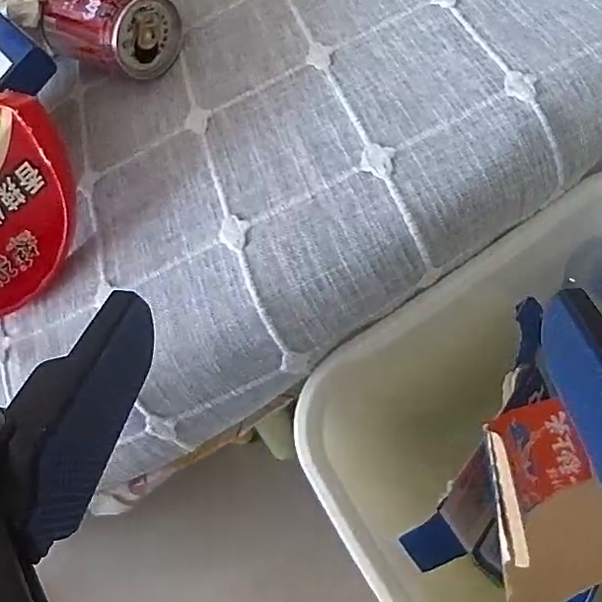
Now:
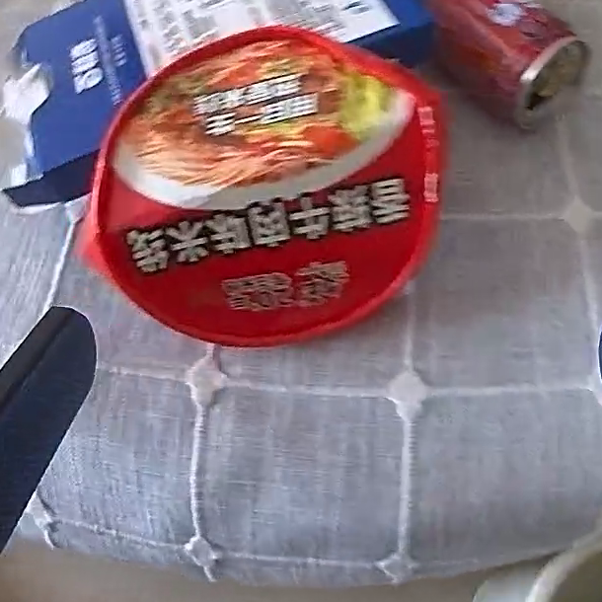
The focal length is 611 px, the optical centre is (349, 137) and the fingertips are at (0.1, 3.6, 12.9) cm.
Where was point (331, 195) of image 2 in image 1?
out of view
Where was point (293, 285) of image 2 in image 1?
[9, 259]
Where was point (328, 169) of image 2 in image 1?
out of view
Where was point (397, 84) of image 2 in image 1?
[4, 106]
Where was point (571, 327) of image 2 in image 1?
[202, 203]
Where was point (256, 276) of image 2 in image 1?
out of view
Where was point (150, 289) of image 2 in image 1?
out of view
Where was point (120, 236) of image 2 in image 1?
out of view
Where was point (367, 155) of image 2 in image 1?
out of view
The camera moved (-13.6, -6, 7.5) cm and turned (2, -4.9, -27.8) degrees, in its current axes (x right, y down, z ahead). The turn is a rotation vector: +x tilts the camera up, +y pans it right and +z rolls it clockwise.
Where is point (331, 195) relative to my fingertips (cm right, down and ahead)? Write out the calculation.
In image 1: out of view, so can't triangulate
Depth by eye ≈ 19.0 cm
Right of the camera = (x − centre x) × depth / focal length = (331 − 349) × 19.0 / 611 = -0.6 cm
Down from the camera = (y − centre y) × depth / focal length = (195 − 137) × 19.0 / 611 = 1.8 cm
Offset = (right, down, depth) − fingertips = (-0.6, 1.8, 19.0) − (0.1, 3.6, 12.9) = (-0.7, -1.8, 6.1) cm
Between the fingers? no
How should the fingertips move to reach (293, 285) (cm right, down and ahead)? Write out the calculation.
In image 1: (9, 259)
Lens distortion: too large to triangulate
Depth by eye ≈ 19.7 cm
Right of the camera ≈ -1.9 cm
Down from the camera ≈ 4.9 cm
Offset = (right, down, depth) − fingertips = (-1.9, 4.9, 19.7) − (0.1, 3.6, 12.9) = (-2.0, 1.3, 6.8) cm
Between the fingers? no
